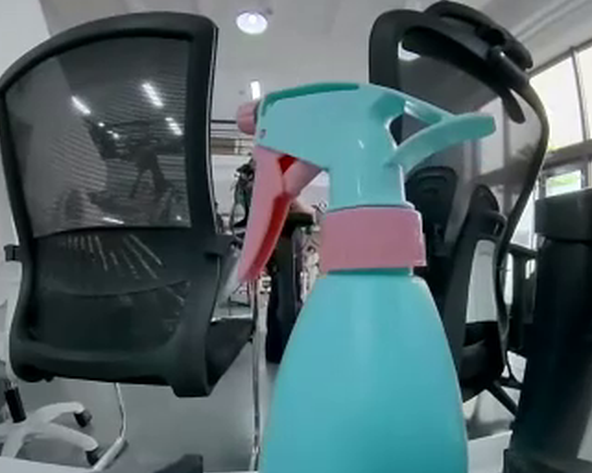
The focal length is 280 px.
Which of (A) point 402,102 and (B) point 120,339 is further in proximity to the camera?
(B) point 120,339

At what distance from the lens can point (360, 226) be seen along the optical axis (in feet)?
0.23

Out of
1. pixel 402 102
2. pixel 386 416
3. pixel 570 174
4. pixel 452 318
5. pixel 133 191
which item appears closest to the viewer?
pixel 386 416

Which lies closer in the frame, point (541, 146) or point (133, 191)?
point (133, 191)

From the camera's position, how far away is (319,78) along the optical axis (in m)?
5.52

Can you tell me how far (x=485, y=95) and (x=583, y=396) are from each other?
1.963 feet

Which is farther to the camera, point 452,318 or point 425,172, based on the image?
point 425,172

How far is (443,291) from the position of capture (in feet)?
1.46

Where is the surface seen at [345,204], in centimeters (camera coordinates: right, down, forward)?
(1.3, -0.9, 7.4)

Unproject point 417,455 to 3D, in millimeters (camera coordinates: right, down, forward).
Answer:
(26, 47, 44)

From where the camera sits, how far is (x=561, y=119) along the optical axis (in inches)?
121.10

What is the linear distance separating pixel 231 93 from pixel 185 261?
6.02 m

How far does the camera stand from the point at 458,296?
42.5 cm

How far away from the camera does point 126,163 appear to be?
18.22 inches

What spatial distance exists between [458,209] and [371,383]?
56.7cm

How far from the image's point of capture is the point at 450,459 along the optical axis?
4.5cm

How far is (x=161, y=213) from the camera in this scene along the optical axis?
0.49m

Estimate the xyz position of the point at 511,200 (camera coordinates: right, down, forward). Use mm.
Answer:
(505, -118, 565)

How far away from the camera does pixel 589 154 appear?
8.543 ft

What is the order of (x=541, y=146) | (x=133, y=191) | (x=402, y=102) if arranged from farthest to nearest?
(x=541, y=146), (x=133, y=191), (x=402, y=102)

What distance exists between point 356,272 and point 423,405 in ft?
0.12

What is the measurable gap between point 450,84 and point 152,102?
1.621 feet
